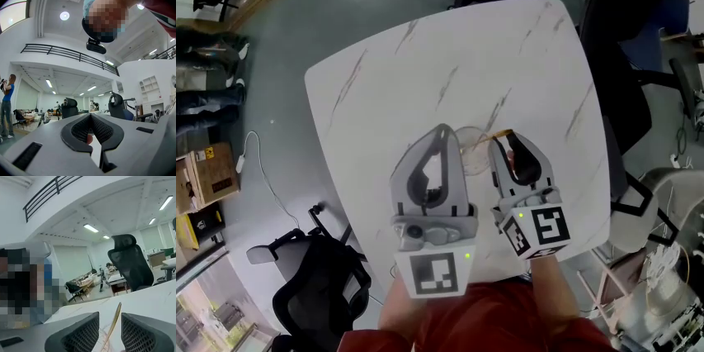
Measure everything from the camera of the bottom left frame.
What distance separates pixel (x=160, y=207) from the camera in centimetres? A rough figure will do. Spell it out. two hundred fifty-eight centimetres
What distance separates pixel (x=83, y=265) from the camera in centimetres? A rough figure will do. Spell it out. five hundred thirty-one centimetres
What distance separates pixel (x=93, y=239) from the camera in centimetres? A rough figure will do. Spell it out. five hundred eighteen centimetres
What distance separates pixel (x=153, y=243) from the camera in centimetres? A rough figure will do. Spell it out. four hundred twenty-one centimetres
